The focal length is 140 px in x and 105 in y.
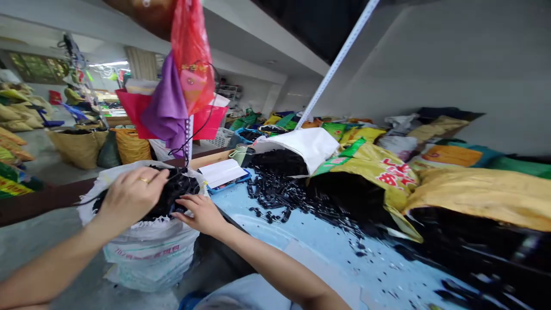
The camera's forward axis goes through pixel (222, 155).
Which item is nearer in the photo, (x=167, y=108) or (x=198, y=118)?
(x=167, y=108)

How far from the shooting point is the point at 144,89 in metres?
0.396

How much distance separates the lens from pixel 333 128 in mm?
2410

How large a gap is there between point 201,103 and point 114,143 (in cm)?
229.9

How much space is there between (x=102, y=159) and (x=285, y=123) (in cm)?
327.9

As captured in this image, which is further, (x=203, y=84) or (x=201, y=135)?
(x=201, y=135)

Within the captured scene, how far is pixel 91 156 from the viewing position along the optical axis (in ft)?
6.702

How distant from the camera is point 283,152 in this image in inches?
40.60

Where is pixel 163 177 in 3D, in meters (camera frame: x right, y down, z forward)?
(-0.105, 0.052, 0.241)

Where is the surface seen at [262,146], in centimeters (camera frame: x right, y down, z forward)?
(29.7, -9.0, 101.1)

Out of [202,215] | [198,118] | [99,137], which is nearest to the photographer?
[202,215]

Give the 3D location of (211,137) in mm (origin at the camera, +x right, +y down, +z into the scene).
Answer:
(-47, -105, 595)

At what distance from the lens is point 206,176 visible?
0.651 metres

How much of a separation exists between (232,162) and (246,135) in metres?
0.547

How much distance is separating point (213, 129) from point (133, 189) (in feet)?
1.437

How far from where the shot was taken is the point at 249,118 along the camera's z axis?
3.826 metres

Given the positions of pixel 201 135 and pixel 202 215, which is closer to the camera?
pixel 202 215

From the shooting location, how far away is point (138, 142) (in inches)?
80.44

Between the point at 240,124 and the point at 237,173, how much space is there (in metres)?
3.391

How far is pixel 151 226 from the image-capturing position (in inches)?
12.17

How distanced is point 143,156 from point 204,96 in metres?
2.122

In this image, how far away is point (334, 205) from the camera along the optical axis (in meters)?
0.630

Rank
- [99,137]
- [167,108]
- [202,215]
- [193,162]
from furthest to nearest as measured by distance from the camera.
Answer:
1. [99,137]
2. [193,162]
3. [167,108]
4. [202,215]
